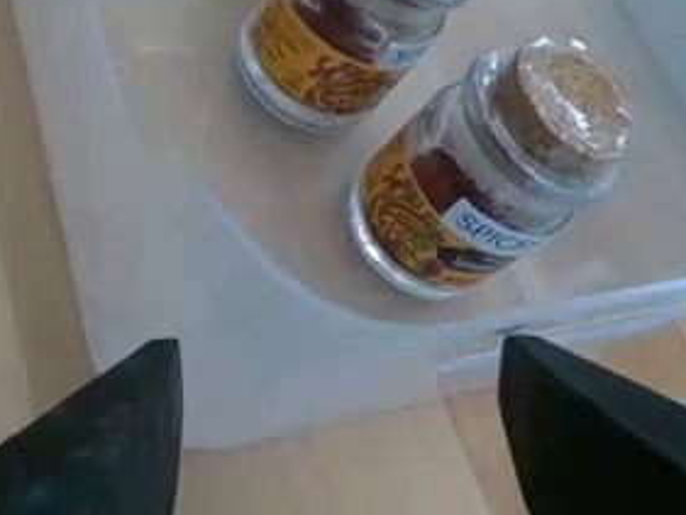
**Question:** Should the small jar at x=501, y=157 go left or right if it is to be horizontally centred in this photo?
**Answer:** left

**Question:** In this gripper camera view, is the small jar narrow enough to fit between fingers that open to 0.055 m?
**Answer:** Yep

